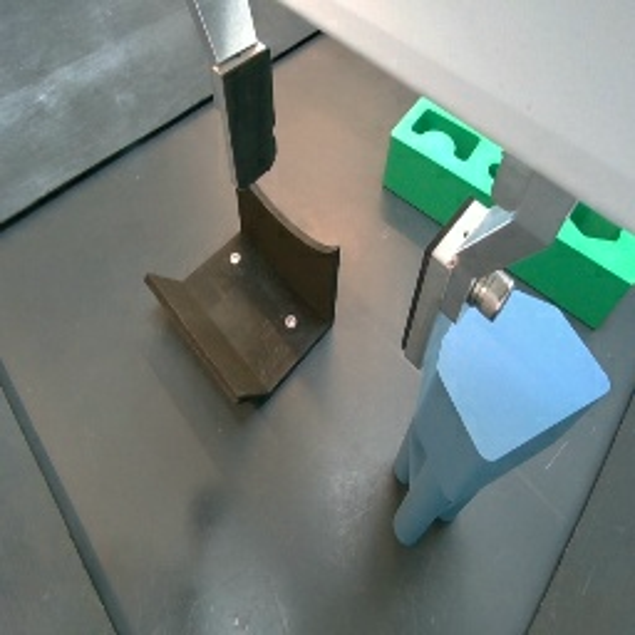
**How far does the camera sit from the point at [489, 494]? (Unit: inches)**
Somewhere near 11.1 inches.

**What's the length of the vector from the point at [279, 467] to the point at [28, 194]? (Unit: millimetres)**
Roughly 338 millimetres.

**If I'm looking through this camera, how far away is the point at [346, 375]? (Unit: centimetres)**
About 32.1 centimetres.

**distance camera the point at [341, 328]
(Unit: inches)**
Depth: 13.4 inches.

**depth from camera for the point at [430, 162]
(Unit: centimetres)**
Looks like 37.1 centimetres.

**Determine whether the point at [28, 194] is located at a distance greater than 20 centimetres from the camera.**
yes

